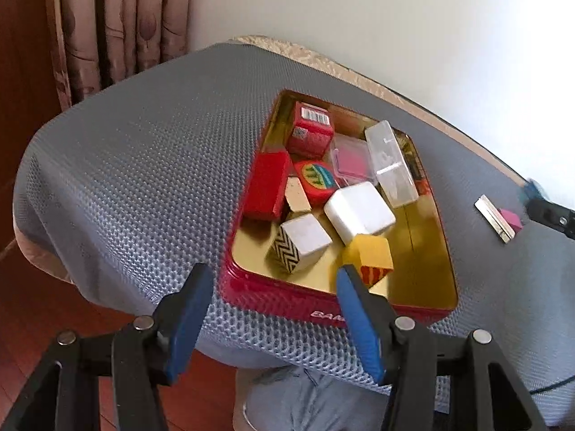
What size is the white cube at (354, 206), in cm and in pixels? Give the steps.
True span ≈ 5.0 cm
Edges: (343, 188), (372, 235)
Span in the image = √((372 - 343)² + (235 - 188)²) = 55 px
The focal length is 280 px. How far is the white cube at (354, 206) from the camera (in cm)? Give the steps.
Distance = focal length × true span / span in the image = 280 × 5.0 / 55 = 25.5 cm
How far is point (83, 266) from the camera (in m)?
0.345
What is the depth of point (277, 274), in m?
0.215
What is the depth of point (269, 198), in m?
0.233
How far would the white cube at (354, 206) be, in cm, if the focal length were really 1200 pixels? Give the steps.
Distance = focal length × true span / span in the image = 1200 × 5.0 / 55 = 109.1 cm
